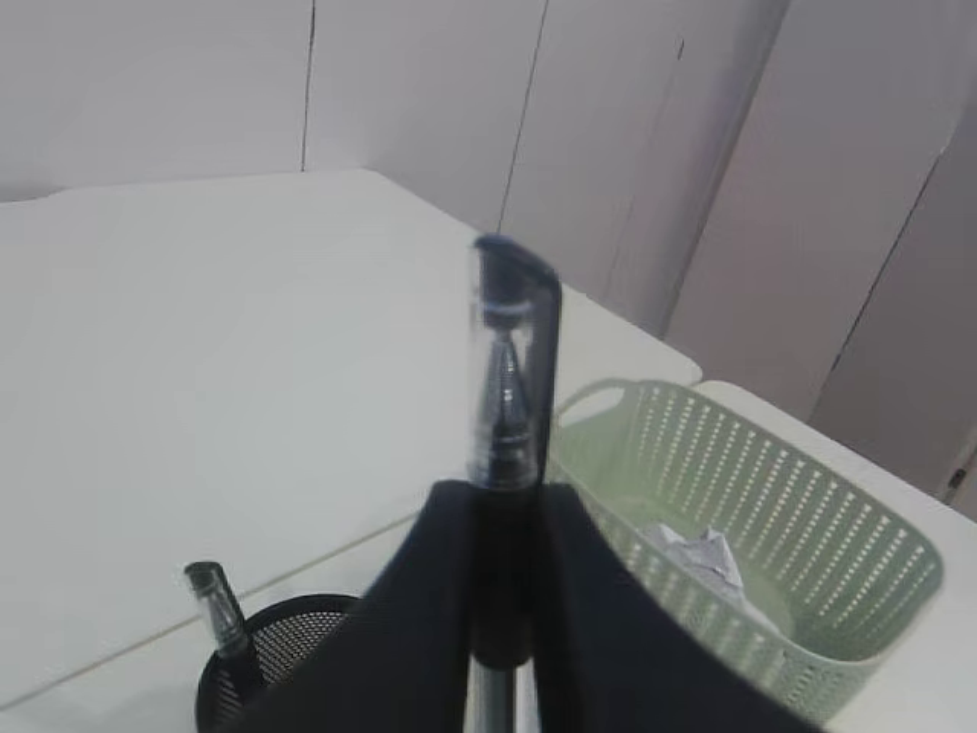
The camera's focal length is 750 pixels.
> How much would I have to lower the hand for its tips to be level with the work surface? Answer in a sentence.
To bring its tips level with the work surface, the hand must descend 256 mm.
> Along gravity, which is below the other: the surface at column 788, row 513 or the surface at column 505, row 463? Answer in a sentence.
Of the surface at column 788, row 513 and the surface at column 505, row 463, the surface at column 788, row 513 is lower.
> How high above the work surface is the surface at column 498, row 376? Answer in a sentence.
Measured up from the work surface, the surface at column 498, row 376 is at 287 mm.
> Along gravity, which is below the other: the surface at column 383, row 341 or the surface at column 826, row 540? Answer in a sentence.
Of the surface at column 383, row 341 and the surface at column 826, row 540, the surface at column 383, row 341 is lower.
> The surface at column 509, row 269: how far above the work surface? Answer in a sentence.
Measured up from the work surface, the surface at column 509, row 269 is at 301 mm.
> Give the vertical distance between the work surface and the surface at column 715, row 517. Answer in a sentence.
The surface at column 715, row 517 is 15 mm above the work surface.
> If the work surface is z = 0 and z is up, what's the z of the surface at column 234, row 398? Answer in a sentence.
The surface at column 234, row 398 is 0 mm above the work surface.
